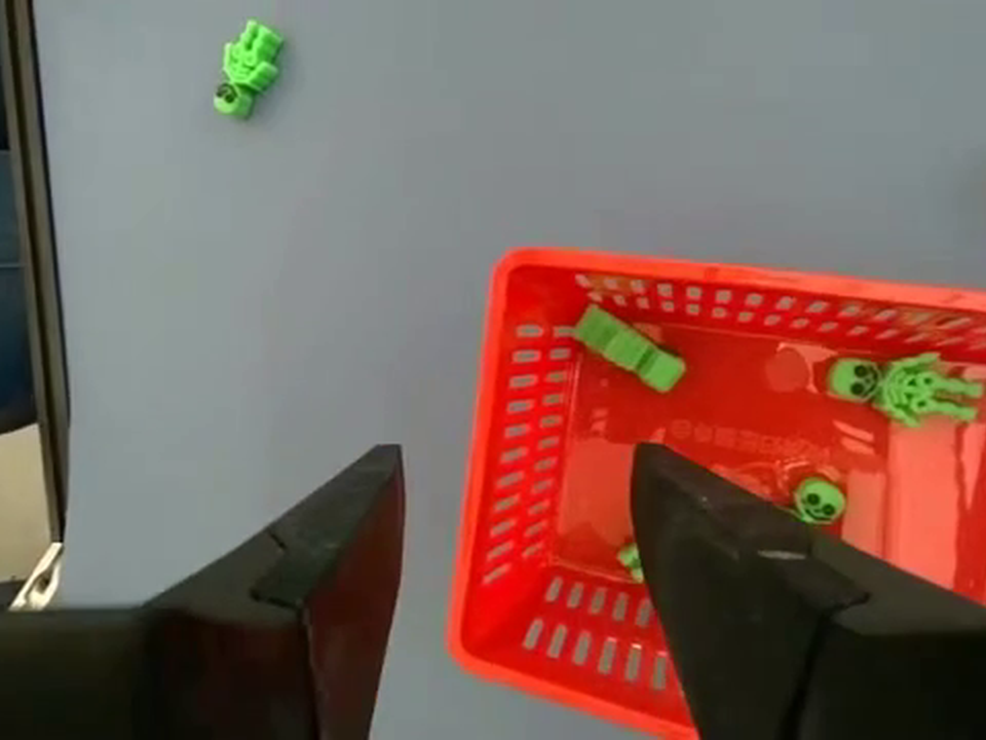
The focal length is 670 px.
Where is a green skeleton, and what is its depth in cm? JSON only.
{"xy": [904, 387], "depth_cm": 17.2}
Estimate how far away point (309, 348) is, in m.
0.250
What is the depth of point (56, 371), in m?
0.298
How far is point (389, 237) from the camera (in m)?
0.235
